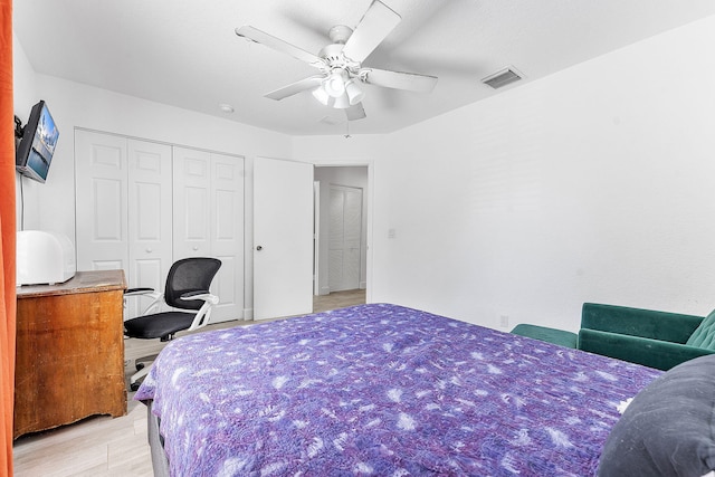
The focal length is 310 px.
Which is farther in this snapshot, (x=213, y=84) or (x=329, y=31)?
(x=213, y=84)

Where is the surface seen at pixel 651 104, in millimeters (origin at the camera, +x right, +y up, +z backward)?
(2031, 925, -2115)

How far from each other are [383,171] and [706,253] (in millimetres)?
3073

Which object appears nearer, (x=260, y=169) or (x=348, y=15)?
(x=348, y=15)

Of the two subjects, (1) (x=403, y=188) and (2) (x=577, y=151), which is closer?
(2) (x=577, y=151)

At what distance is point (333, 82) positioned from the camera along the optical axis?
202 cm

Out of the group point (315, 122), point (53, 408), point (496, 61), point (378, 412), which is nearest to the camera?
point (378, 412)

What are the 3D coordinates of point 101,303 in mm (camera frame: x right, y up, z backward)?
(-1490, -377, -1781)

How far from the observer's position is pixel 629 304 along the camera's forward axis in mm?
2199

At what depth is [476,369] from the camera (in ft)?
3.74

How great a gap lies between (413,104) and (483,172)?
39.9 inches

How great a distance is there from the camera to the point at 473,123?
321 cm

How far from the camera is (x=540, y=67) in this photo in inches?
98.3

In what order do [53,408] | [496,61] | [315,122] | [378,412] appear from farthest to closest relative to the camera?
[315,122] > [496,61] > [53,408] > [378,412]

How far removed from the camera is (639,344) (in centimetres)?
151

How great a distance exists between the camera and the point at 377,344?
1.39 meters

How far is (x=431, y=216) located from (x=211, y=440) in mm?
3235

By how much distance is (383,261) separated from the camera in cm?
417

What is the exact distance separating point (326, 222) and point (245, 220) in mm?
2044

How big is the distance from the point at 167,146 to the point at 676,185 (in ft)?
14.7

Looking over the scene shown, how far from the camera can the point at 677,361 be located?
53.9 inches

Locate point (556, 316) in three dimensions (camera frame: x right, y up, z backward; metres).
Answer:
(1.68, -0.66, -2.58)

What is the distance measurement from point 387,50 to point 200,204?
266 centimetres
